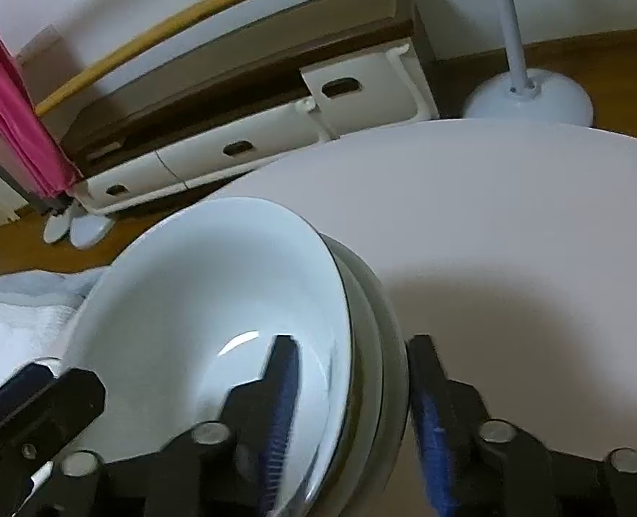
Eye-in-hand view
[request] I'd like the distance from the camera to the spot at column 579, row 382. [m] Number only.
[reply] 0.143
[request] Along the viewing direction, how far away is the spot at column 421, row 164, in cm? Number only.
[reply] 23.6
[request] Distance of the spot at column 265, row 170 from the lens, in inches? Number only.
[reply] 11.9
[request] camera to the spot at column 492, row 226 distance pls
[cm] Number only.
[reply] 19.6
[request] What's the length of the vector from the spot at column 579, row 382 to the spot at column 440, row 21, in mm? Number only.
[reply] 1306
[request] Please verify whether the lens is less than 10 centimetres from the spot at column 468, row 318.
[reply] no
